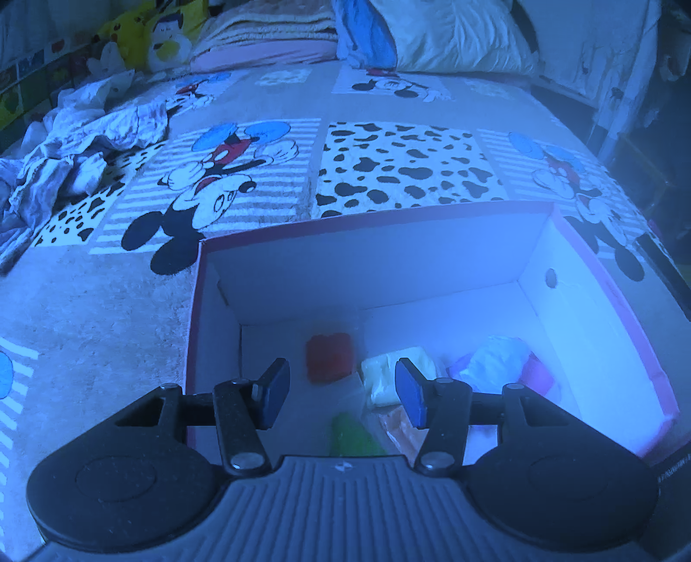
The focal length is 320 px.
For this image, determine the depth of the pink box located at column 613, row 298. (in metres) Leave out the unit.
0.168

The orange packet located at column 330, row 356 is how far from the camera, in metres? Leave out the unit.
0.245

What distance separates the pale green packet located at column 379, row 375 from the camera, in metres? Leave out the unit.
0.228

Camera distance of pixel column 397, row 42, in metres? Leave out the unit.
0.710

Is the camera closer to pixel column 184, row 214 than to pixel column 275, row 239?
no

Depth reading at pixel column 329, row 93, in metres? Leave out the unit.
0.632

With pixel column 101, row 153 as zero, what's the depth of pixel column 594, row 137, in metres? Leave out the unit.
0.640

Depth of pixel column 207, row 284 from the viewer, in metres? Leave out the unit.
0.194

